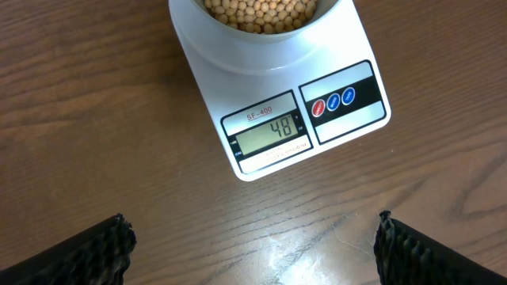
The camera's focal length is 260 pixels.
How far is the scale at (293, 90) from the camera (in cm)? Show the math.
True span ≈ 15.0 cm
Opposite edges: (202, 94), (363, 29)
Span in the image = √((363 − 202)² + (94 − 29)²) = 174 px
Depth = focal length × true span / span in the image = 260 × 15.0 / 174 = 22.4 cm
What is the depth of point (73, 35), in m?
0.23
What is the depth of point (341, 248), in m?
0.24
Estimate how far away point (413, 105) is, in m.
0.25
